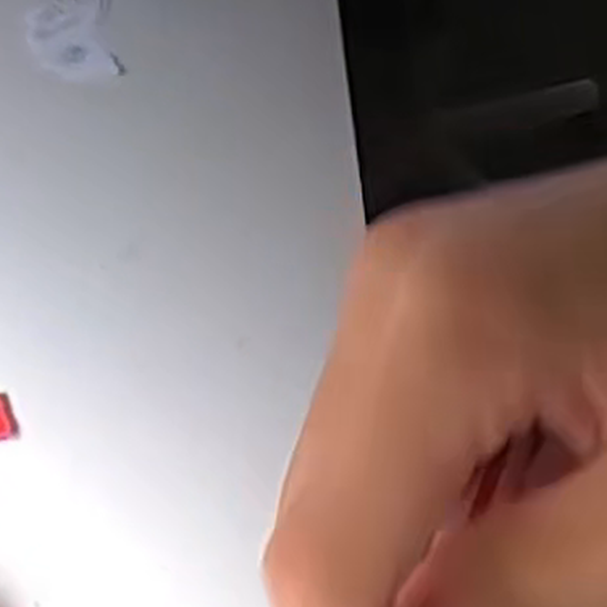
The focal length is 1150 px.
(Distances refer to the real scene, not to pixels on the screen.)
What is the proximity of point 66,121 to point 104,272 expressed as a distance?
0.059 metres

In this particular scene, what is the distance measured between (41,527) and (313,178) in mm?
120

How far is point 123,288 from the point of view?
0.963 ft

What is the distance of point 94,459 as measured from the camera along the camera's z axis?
0.868 ft

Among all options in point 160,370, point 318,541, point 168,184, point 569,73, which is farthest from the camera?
point 569,73

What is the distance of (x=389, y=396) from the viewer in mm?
168

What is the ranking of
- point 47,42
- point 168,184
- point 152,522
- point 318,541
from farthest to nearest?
1. point 47,42
2. point 168,184
3. point 152,522
4. point 318,541

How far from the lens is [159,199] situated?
311mm

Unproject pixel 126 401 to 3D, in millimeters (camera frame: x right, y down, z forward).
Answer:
(-42, 23, 275)

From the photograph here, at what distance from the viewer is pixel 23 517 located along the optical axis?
0.254 m

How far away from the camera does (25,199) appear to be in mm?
311

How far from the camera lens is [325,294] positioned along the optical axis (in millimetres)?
295

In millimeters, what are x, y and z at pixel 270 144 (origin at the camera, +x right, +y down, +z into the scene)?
(-9, -45, 325)

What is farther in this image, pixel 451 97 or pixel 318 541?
pixel 451 97

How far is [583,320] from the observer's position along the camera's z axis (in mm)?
168

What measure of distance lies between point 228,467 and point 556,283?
0.116m

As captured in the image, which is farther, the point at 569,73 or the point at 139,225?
the point at 569,73

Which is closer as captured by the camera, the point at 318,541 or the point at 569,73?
the point at 318,541

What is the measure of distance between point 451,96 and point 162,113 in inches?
45.37

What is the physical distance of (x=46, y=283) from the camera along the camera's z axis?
0.295 metres

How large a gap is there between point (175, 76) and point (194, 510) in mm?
144

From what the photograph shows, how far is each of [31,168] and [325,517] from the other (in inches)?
7.20

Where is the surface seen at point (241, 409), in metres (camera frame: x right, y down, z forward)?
(-0.015, 0.025, 0.277)
